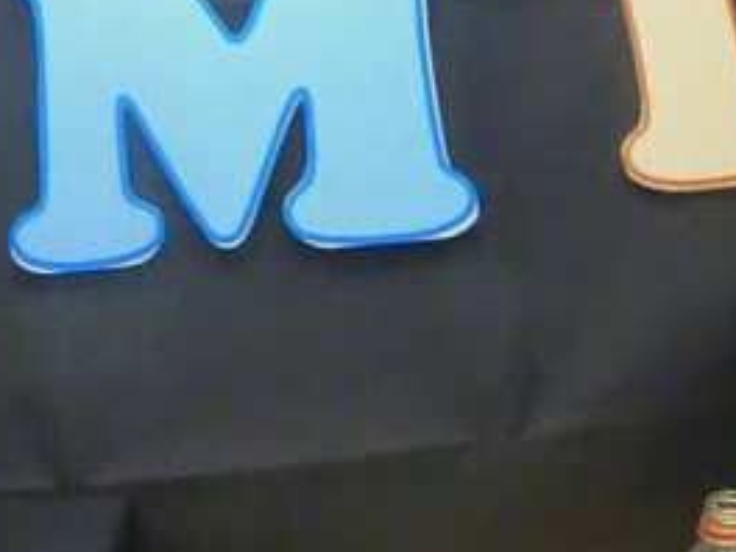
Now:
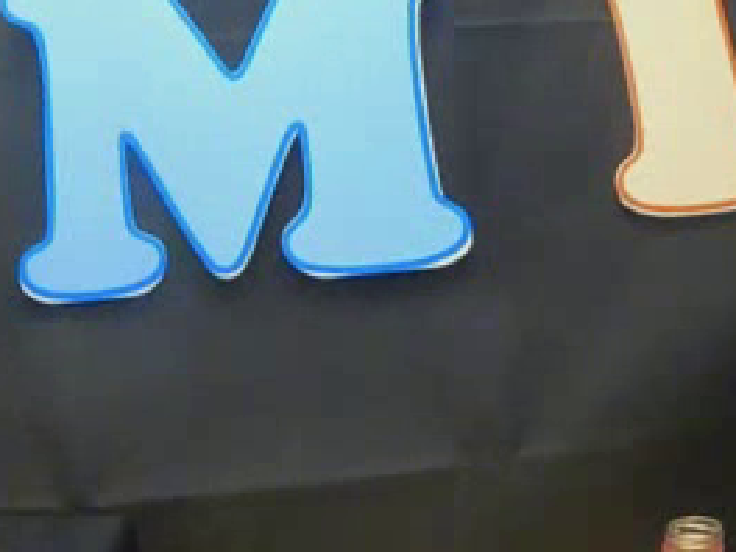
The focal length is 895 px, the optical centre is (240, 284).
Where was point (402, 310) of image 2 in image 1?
[407, 283]
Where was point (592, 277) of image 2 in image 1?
[598, 251]
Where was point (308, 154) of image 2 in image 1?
[311, 121]
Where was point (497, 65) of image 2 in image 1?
[503, 35]
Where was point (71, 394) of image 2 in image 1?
[64, 368]
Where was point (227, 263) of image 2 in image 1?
[227, 232]
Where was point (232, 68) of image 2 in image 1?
[235, 31]
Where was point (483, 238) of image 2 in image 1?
[489, 209]
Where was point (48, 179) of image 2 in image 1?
[42, 144]
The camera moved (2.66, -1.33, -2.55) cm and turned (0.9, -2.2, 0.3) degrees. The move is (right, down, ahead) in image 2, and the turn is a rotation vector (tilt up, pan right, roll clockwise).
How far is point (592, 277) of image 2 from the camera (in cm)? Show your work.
Match in image 1: (598, 251)
Lens distortion: too large to triangulate
Depth ~ 67.7 cm
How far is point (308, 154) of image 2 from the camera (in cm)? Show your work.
Match in image 1: (311, 121)
Lens distortion: too large to triangulate
Depth ~ 66.6 cm
